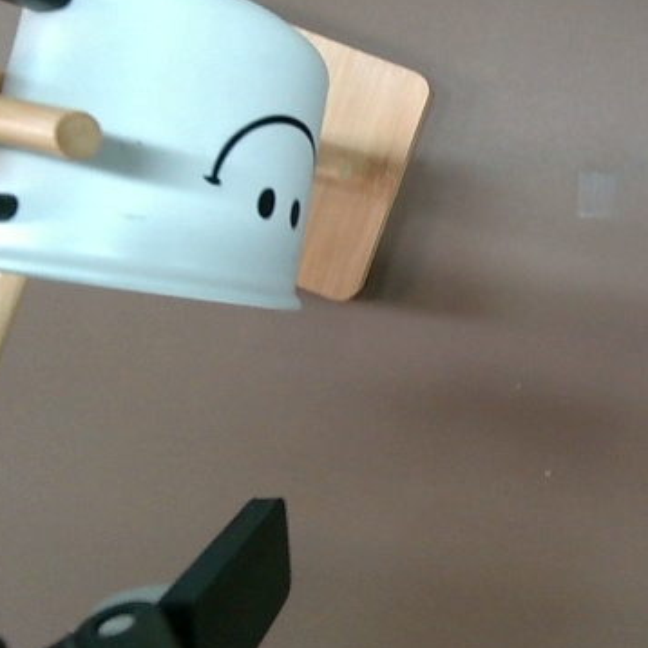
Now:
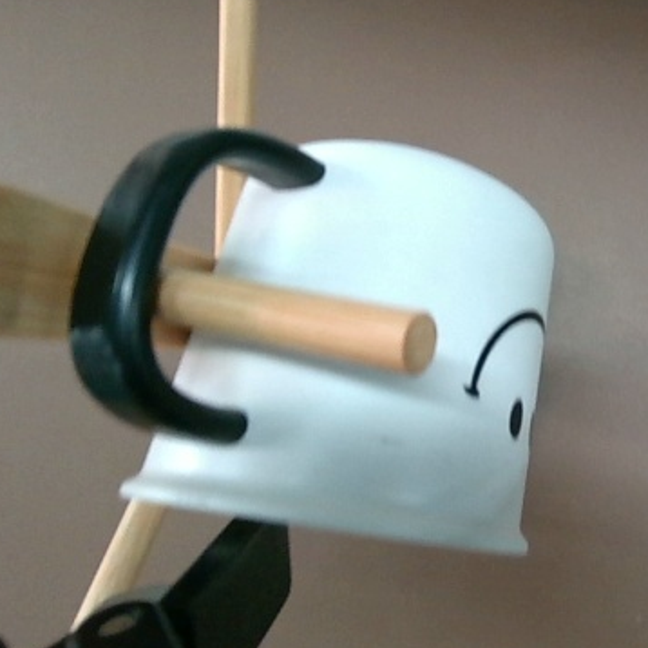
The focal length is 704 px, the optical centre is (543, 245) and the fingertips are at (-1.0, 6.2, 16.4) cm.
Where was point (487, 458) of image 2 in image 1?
[236, 233]
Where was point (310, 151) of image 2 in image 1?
out of view
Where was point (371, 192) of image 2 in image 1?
[114, 14]
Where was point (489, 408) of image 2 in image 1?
[234, 193]
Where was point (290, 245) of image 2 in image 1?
[48, 60]
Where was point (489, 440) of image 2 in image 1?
[236, 219]
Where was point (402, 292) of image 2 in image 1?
[142, 98]
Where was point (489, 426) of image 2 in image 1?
[235, 208]
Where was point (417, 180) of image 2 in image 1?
[155, 2]
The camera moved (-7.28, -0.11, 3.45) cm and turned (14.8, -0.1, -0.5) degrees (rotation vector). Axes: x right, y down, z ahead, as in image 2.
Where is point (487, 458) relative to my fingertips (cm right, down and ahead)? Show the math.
Same point in image 1: (236, 233)
Lens distortion: small
With the camera's turn undone = (236, 233) rotated by (-14.8, 0.1, 0.5) degrees = (228, 415)
Disparity in x = 228 - 487 = -259 px
Pixels from centre = 228 - 543 = -315 px
Depth = (focal length * move right - pixels from centre * move ahead) / disparity = (704 * (-7.28) - (-315) * 3.45) / (-259) = (-5125.12 - (-1086.75)) / (-259) = -4038.37 / (-259) = 15.6 cm
Right of the camera = (x - centre x) * depth / focal length = (487 - 543) * 15.6 / 704 = -1.2 cm
Down from the camera = (y - centre y) * depth / focal length = (458 - 245) * 15.6 / 704 = 4.7 cm
From the fingertips = (right, down, depth) - fingertips = (-1.2, 4.7, 15.6) - (-1.0, 6.2, 16.4) = (-0.2, -1.5, -0.8) cm
Between the fingers? maybe
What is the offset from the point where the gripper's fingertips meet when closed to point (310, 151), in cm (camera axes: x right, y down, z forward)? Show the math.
Same point in image 1: out of view, so can't triangulate
Depth ~ 16.3 cm
Right of the camera = (x - centre x) * depth / focal length = (310 - 543) * 16.3 / 704 = -5.4 cm
Down from the camera = (y - centre y) * depth / focal length = (151 - 245) * 16.3 / 704 = -2.2 cm
From the fingertips = (right, down, depth) - fingertips = (-5.4, -2.2, 16.3) - (-1.0, 6.2, 16.4) = (-4.4, -8.4, -0.1) cm
Between the fingers? no
